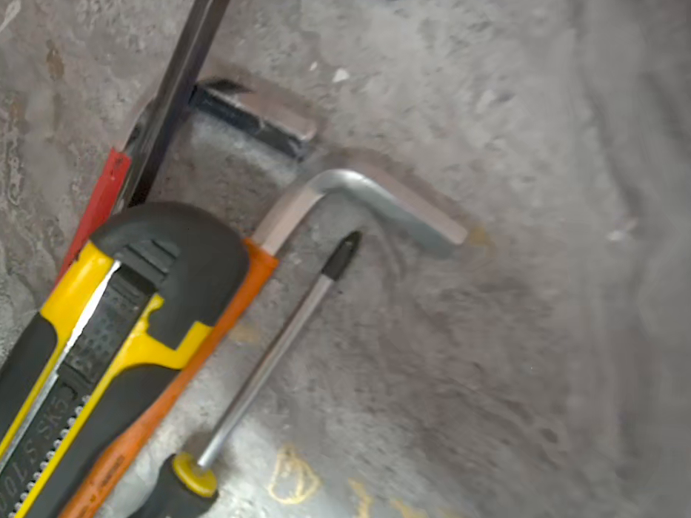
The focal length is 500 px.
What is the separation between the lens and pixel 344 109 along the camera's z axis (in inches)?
5.54

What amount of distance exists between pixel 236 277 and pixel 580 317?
0.080 meters

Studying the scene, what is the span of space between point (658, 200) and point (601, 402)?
4.4 centimetres

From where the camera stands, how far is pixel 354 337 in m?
0.140

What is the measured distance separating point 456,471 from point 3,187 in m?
0.157

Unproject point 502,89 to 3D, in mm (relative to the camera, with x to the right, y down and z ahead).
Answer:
(34, -38, 140)

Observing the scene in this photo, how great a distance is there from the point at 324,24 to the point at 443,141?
42mm

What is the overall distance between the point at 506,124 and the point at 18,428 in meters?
0.145

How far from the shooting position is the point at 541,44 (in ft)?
0.457

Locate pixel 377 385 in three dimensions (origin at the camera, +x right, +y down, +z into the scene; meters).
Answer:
(0.007, 0.032, 0.140)

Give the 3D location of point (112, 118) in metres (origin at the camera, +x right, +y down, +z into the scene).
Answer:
(-0.070, -0.041, 0.142)

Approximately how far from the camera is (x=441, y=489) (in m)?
0.139

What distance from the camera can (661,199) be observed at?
0.139 m

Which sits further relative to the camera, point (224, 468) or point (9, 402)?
point (224, 468)

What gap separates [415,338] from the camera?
0.140 m

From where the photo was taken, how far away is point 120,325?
0.364 feet

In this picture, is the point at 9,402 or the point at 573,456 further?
the point at 573,456

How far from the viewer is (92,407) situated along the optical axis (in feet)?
0.377

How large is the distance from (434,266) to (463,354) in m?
0.022

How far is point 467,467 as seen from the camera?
139 millimetres
